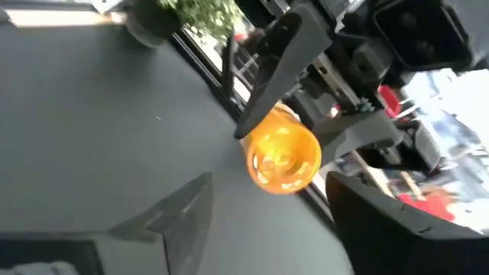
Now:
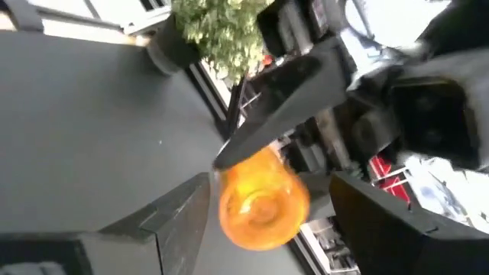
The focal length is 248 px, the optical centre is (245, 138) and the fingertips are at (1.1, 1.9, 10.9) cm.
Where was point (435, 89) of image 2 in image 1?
[413, 1]
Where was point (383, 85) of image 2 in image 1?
[367, 16]
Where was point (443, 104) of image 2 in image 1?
[424, 12]
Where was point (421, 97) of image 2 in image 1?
[403, 13]
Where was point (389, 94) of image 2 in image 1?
[374, 22]
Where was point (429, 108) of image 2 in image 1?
[414, 21]
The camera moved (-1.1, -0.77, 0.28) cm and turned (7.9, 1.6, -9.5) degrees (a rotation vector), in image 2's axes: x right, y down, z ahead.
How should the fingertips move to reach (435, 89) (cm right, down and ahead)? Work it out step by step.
In image 1: (413, 1)
Lens distortion: small
With the camera's turn undone = (413, 1) rotated by (-7.9, -1.6, 9.5) degrees = (410, 71)
Shift in x = 410 - 435 = -25 px
Pixels from centre = 410 - 245 = 165 px
Depth = (focal length * move right - pixels from centre * move ahead) / shift = (248 * (-1.1) - 165 * 0.28) / (-25) = (-272.8 - 46.2) / (-25) = -319 / (-25) = 12.8 cm
Right of the camera = (x - centre x) * depth / focal length = (435 - 245) * 12.8 / 248 = 9.8 cm
Down from the camera = (y - centre y) * depth / focal length = (89 - 138) * 12.8 / 248 = -2.5 cm
Offset = (right, down, depth) - fingertips = (9.8, -2.5, 12.8) - (1.1, 1.9, 10.9) = (8.7, -4.4, 1.9) cm
Between the fingers? no
